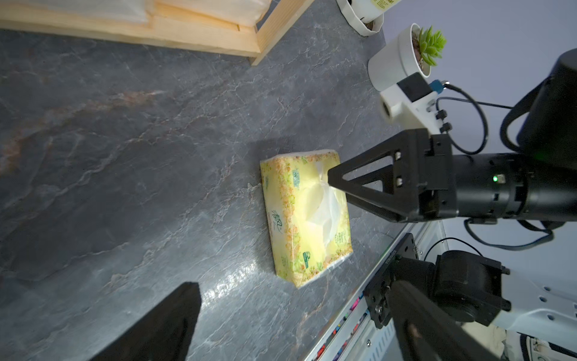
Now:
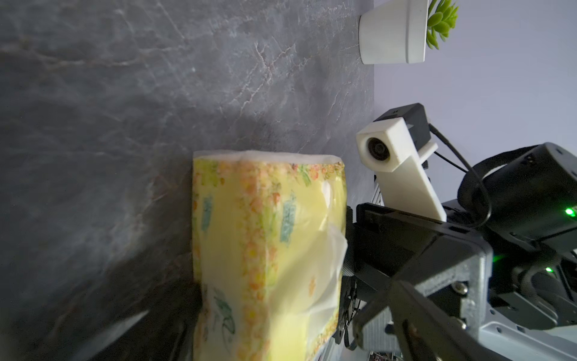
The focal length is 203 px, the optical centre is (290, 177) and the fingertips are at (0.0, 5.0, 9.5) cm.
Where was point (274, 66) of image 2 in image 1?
[289, 106]
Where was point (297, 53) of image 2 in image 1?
[306, 97]
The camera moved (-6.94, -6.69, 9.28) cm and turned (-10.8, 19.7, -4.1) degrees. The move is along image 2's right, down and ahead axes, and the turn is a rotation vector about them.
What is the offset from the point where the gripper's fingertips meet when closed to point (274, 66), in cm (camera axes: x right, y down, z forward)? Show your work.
Match in image 1: (289, 106)
Lens distortion: small
Without the rotation = (289, 106) rotated by (10.8, -19.7, 4.1) degrees = (220, 50)
Shift in x = 220 − 274 = -54 px
Pixels from centre = 220 − 290 = -70 px
Depth = (focal length × move right − pixels from centre × move ahead) ÷ shift = (203 × (-6.94) − (-70) × 9.28) ÷ (-54) = (-1408.82 − (-649.6)) ÷ (-54) = -759.22 ÷ (-54) = 14.1 cm
Right of the camera ≈ -1.2 cm
Down from the camera ≈ -7.3 cm
Offset = (right, down, depth) − fingertips = (-1.2, -7.3, 14.1) − (0.0, 5.0, 9.5) = (-1.2, -12.3, 4.6) cm
Between the fingers? no
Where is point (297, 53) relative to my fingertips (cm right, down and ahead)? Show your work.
Match in image 1: (306, 97)
Lens distortion: small
Without the rotation = (306, 97) rotated by (10.8, -19.7, 4.1) degrees = (241, 44)
Shift in x = 241 − 297 = -56 px
Pixels from centre = 241 − 290 = -49 px
Depth = (focal length × move right − pixels from centre × move ahead) ÷ shift = (203 × (-6.94) − (-49) × 9.28) ÷ (-56) = (-1408.82 − (-454.72)) ÷ (-56) = -954.1 ÷ (-56) = 17.0 cm
Right of the camera ≈ 0.6 cm
Down from the camera ≈ -9.7 cm
Offset = (right, down, depth) − fingertips = (0.6, -9.7, 17.0) − (0.0, 5.0, 9.5) = (0.6, -14.7, 7.5) cm
Between the fingers? no
